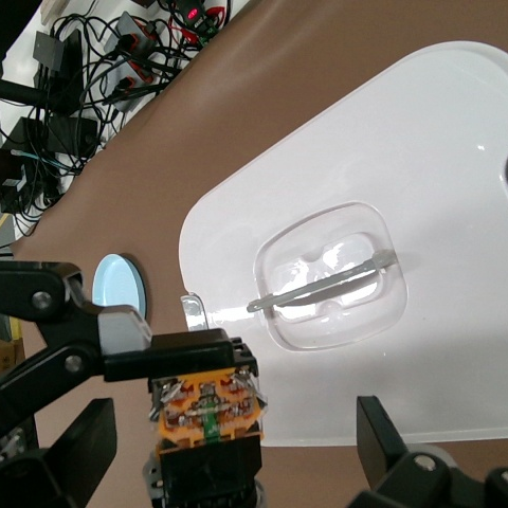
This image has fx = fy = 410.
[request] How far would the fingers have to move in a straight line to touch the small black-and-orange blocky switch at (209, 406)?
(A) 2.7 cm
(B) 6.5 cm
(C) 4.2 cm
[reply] C
